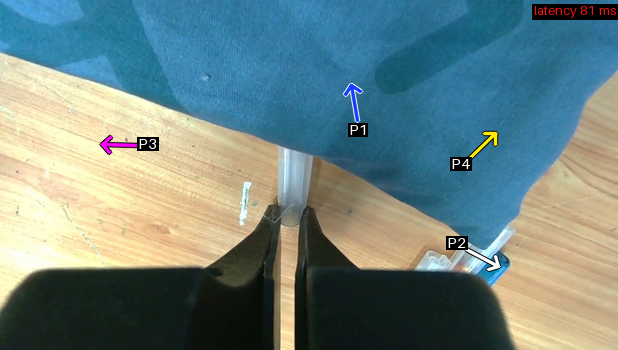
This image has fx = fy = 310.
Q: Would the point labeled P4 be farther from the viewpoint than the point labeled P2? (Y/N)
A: N.
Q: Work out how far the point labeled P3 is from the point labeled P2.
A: 19.6 centimetres.
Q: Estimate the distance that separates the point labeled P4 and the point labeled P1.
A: 4.0 centimetres.
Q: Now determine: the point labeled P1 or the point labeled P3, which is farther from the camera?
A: The point labeled P3.
